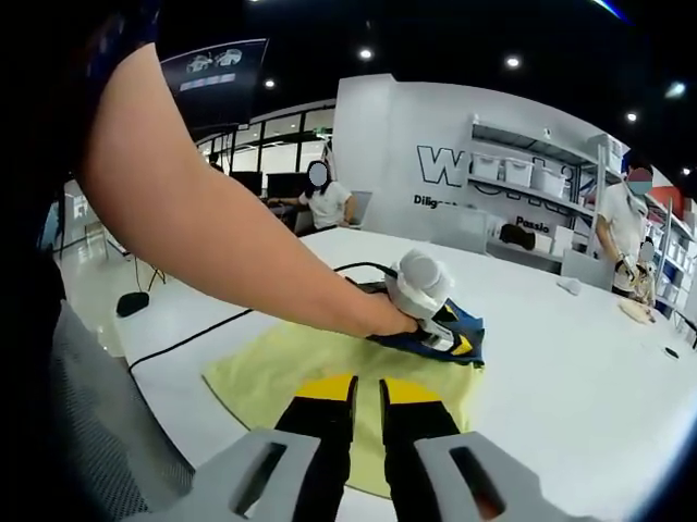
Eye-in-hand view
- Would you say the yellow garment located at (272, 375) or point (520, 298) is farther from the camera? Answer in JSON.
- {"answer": "point (520, 298)"}
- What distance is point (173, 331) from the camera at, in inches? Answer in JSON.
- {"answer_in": 12.0}
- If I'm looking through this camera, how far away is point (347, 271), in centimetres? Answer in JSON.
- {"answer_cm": 66.6}
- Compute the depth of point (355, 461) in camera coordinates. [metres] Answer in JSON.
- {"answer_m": 0.171}
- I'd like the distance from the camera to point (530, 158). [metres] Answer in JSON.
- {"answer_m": 1.887}
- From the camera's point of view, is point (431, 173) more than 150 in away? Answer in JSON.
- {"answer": false}
